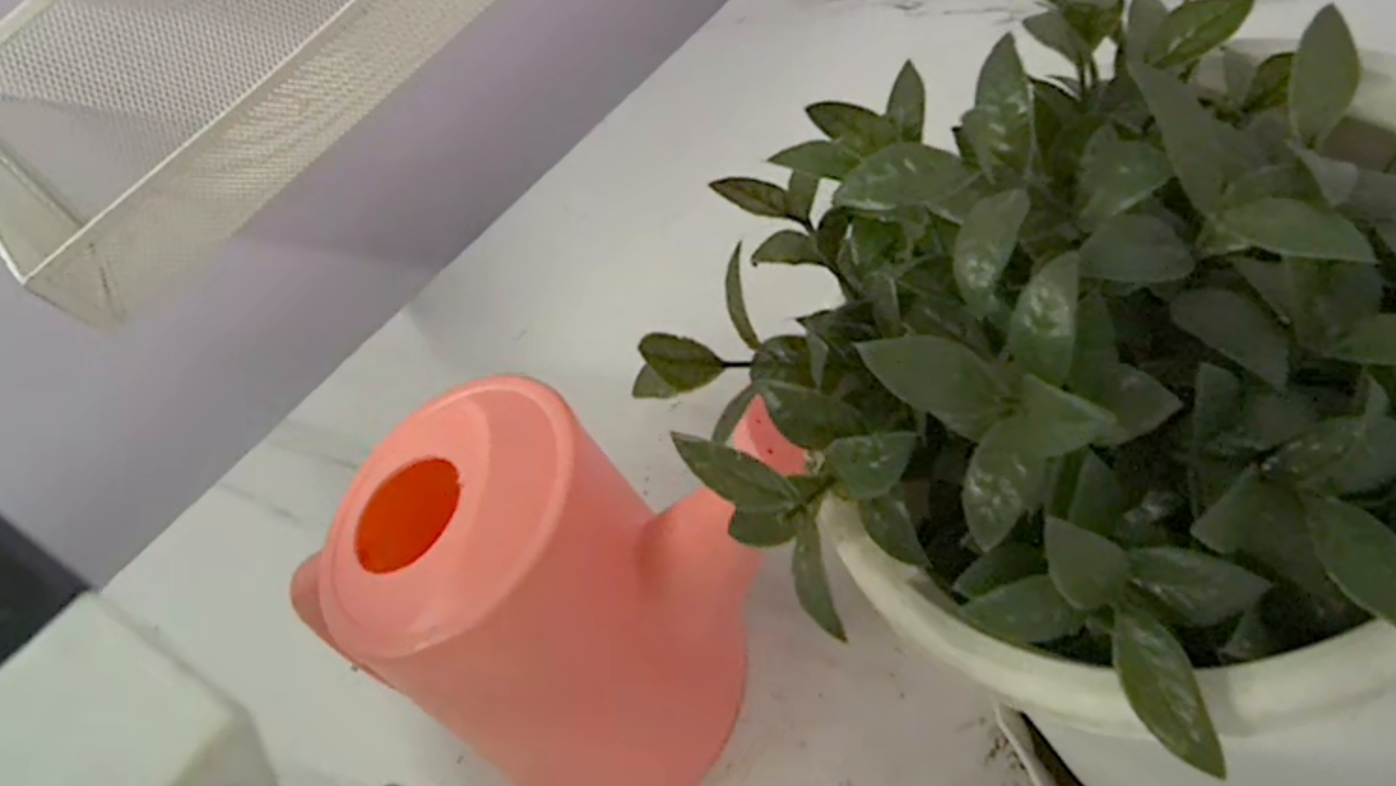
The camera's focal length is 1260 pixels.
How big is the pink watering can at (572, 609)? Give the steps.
True size ≈ 14.5 cm
Endpoints: (374, 451), (730, 735)
Apparent size = √((730 - 374)² + (735 - 451)²) = 455 px
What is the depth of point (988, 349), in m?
0.261
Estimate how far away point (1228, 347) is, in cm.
23.4
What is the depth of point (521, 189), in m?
0.761
